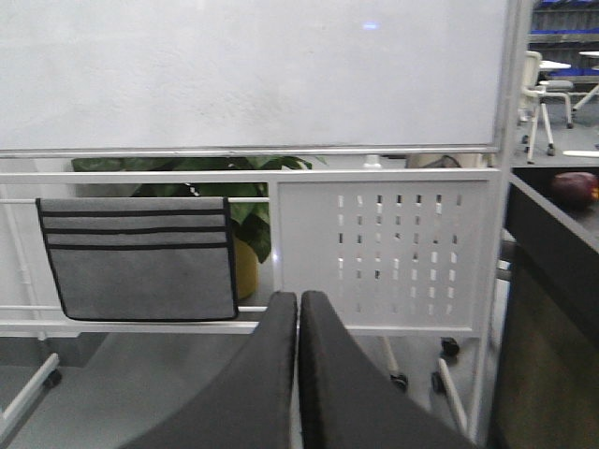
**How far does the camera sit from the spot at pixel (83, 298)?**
1070 mm

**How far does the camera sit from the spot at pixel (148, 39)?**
857 mm

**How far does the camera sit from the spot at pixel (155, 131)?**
923 mm

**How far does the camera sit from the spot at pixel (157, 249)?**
1005 mm

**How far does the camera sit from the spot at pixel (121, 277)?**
1037 mm

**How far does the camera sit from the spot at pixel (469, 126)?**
887 mm

